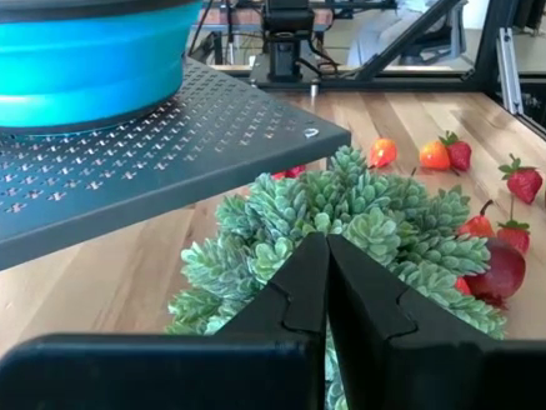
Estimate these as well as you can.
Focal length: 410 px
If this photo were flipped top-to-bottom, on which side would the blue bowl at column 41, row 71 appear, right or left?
left
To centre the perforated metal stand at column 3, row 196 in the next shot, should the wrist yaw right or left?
left
